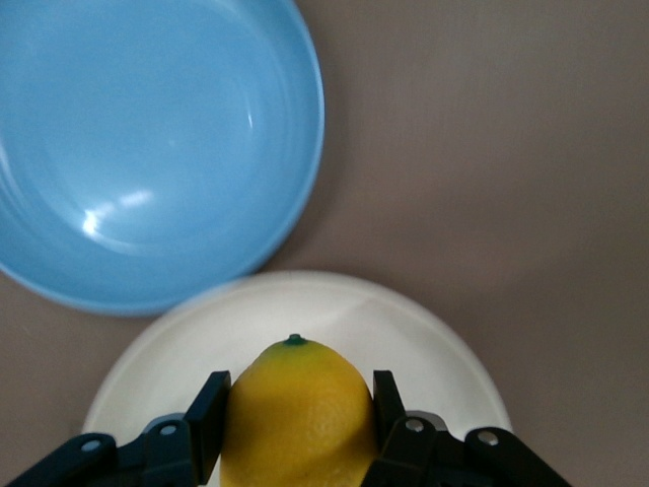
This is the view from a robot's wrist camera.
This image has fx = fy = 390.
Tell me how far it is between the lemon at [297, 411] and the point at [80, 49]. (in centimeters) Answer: approx 21.8 cm
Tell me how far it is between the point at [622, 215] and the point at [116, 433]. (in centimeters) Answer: approx 30.3 cm
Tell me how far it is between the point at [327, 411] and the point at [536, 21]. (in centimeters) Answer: approx 23.5 cm
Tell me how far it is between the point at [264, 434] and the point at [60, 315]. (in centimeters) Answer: approx 16.8 cm
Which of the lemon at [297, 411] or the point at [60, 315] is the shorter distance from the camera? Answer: The nearer one is the lemon at [297, 411].
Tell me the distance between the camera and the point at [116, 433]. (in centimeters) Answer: Looks like 19.9 cm.
